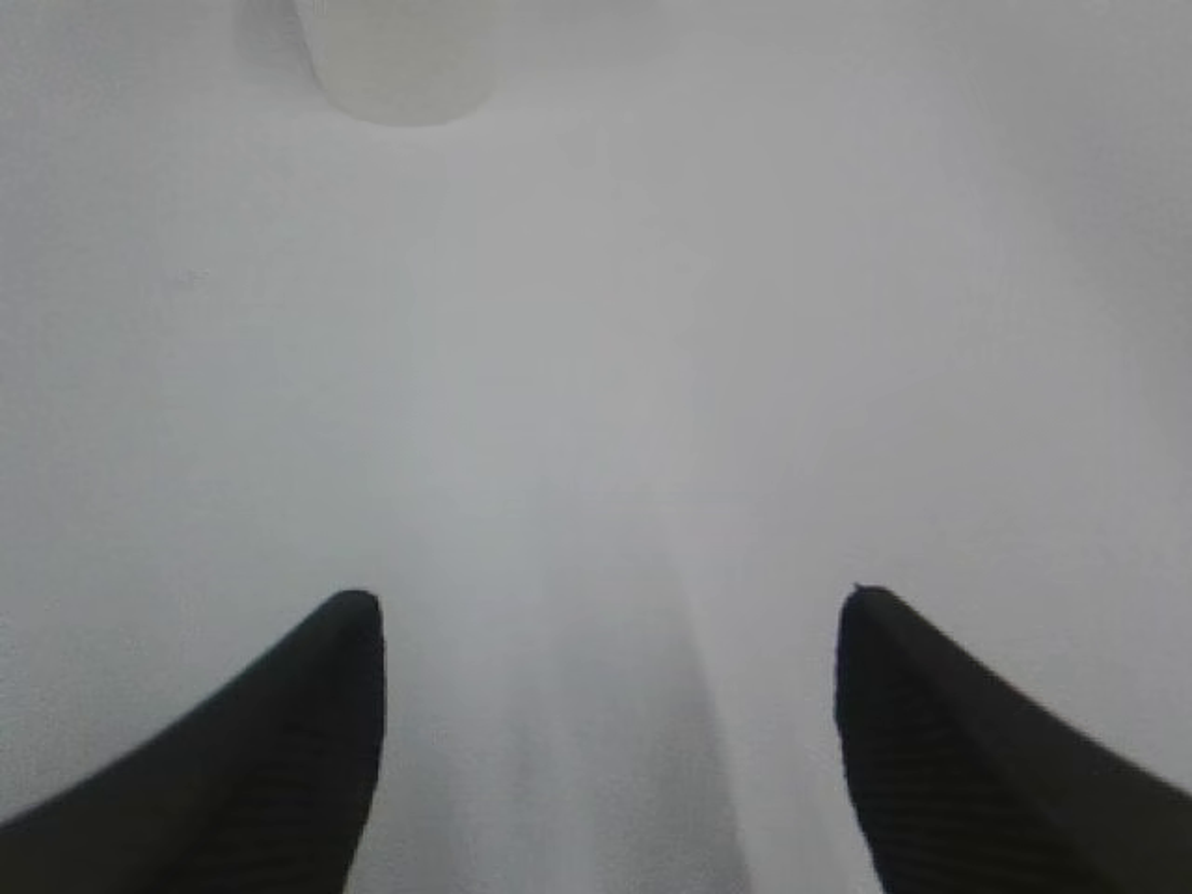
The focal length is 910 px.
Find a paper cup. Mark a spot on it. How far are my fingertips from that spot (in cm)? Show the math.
Where the fingertips would meet: pixel (613, 658), depth ≈ 12.0 cm
Paper cup: pixel (395, 56), depth ≈ 25.8 cm
Ahead = object depth − fingertip depth = 25.8 − 12.0 = 13.8 cm
Right of the fingertips ≈ -5.8 cm
Down from the fingertips ≈ -13.2 cm
Straight-line distance = √(ahead² + right² + down²) = √(13.8² + (-5.8)² + (-13.2)²) = 20.0 cm
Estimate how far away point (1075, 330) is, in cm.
25.2
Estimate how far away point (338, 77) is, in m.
0.269
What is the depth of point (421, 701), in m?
0.172
